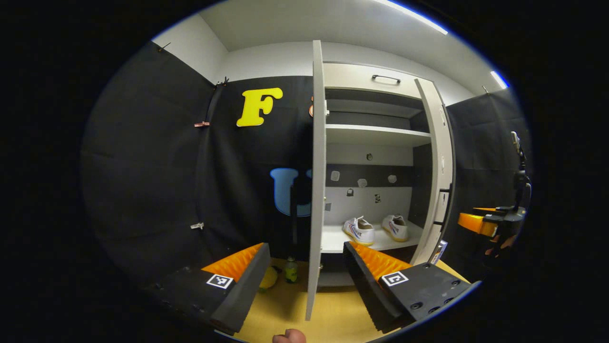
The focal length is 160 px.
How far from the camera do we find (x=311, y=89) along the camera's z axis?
2.950 ft

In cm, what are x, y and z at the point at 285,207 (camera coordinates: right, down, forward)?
(-11.1, 23.7, 88.4)

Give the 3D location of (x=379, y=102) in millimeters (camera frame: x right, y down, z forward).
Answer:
(312, -329, 510)

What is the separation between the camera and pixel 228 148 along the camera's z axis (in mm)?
880

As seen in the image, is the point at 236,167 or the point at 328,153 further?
the point at 236,167

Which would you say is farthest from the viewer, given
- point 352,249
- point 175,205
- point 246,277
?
point 175,205

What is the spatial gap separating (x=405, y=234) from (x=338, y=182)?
1.329 feet

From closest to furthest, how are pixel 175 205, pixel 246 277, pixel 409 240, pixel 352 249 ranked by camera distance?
pixel 246 277 → pixel 352 249 → pixel 409 240 → pixel 175 205

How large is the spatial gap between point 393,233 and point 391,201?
254 millimetres

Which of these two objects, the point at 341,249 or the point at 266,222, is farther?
the point at 266,222

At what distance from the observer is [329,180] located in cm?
71.3

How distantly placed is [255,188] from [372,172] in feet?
2.19

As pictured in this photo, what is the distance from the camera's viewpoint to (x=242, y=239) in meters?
0.86

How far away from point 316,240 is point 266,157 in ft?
2.49

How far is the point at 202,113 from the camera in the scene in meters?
0.81

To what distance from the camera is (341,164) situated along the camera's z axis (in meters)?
0.71

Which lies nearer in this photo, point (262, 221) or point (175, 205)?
point (175, 205)

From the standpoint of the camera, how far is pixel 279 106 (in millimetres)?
895

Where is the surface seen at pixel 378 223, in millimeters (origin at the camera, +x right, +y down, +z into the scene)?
(375, 290, 665)

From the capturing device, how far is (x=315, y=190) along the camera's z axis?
19.4cm

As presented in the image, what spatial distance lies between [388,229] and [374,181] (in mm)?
274

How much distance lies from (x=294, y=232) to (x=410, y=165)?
31.63 inches

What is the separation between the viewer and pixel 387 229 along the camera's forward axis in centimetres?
54.7
